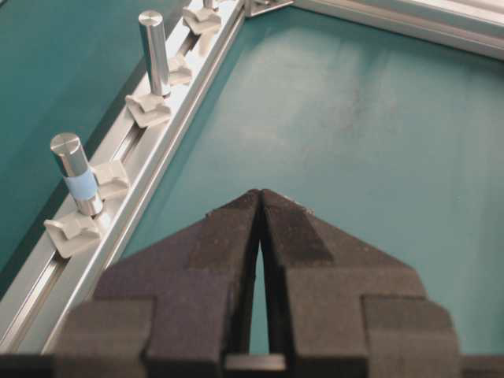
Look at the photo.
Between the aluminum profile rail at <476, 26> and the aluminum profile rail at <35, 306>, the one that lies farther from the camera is the aluminum profile rail at <476, 26>.
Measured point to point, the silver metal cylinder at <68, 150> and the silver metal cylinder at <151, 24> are 3.3 inches apart.
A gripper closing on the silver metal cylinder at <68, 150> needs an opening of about 0.5 inches.
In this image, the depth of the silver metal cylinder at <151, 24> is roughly 9.8 inches.
